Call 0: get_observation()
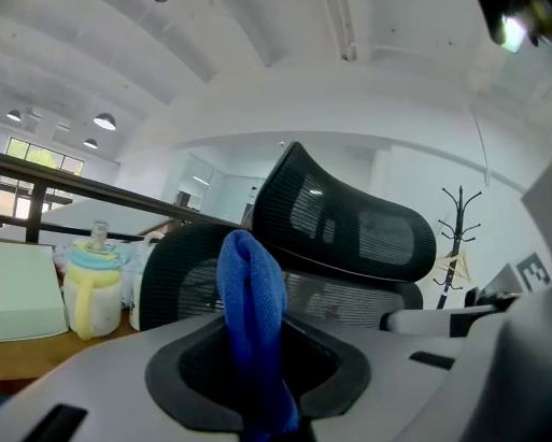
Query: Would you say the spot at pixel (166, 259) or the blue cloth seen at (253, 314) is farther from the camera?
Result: the spot at pixel (166, 259)
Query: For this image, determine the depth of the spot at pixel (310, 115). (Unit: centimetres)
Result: around 164.7 cm
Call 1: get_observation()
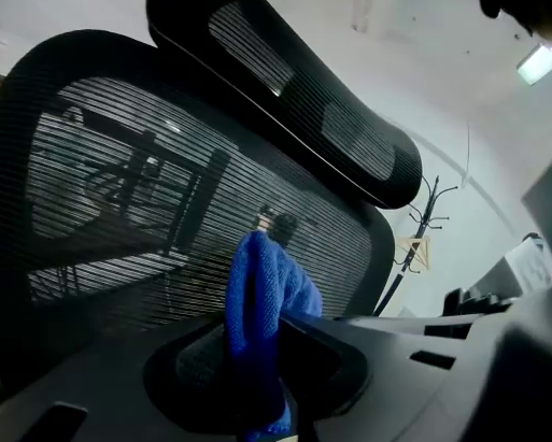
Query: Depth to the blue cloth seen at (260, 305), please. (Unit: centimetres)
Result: around 7.7 cm
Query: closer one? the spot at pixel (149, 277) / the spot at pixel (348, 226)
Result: the spot at pixel (149, 277)
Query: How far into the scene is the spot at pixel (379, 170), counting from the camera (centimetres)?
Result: around 20.1 cm
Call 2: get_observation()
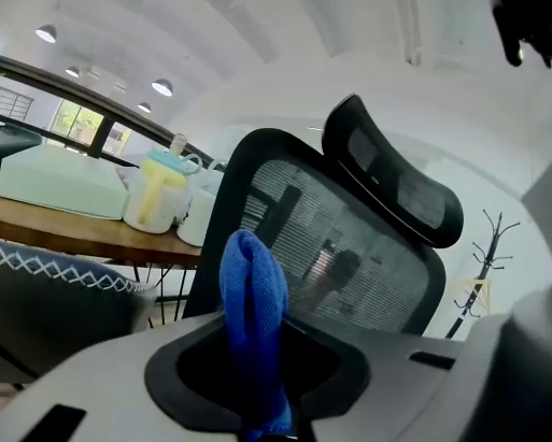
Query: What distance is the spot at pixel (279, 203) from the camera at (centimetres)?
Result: around 21.5 cm
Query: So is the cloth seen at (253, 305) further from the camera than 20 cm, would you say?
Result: no
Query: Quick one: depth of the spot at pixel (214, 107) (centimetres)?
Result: around 331.2 cm
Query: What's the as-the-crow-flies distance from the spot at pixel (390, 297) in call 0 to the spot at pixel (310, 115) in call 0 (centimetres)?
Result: around 190.2 cm
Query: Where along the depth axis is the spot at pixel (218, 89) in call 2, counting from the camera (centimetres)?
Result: around 350.3 cm
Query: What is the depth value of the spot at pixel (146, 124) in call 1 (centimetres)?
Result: around 8.1 cm
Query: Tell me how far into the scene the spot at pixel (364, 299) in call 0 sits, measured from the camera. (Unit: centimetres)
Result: around 24.6 cm
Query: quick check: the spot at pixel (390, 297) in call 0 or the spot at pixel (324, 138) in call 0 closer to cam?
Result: the spot at pixel (390, 297) in call 0
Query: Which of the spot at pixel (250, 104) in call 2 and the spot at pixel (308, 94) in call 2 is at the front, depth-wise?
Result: the spot at pixel (308, 94) in call 2
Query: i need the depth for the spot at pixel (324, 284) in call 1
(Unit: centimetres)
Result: around 20.1 cm
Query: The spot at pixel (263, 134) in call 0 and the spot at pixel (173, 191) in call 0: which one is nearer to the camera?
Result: the spot at pixel (263, 134) in call 0
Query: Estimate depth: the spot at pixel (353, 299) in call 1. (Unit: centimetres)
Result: around 23.8 cm
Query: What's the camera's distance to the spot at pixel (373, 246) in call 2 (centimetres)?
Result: around 26.2 cm
